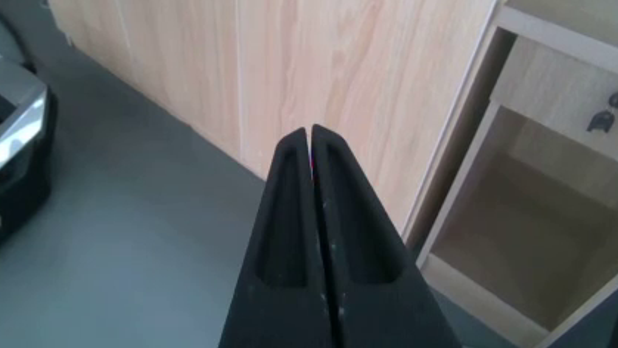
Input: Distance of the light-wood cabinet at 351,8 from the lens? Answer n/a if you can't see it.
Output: approximately 656 mm
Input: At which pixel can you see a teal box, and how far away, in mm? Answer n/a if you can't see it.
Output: n/a
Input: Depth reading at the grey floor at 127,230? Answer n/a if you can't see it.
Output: approximately 958 mm
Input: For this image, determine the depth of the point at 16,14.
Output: approximately 1327 mm
